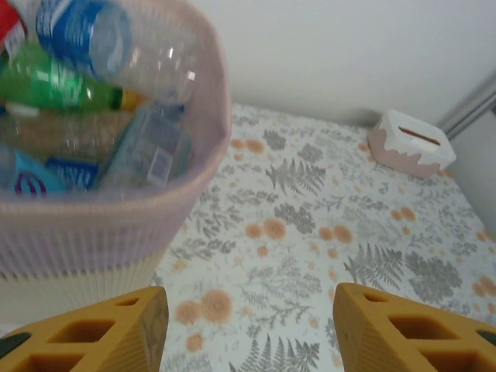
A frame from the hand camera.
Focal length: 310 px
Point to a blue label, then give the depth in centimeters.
(84, 32), 23.6cm

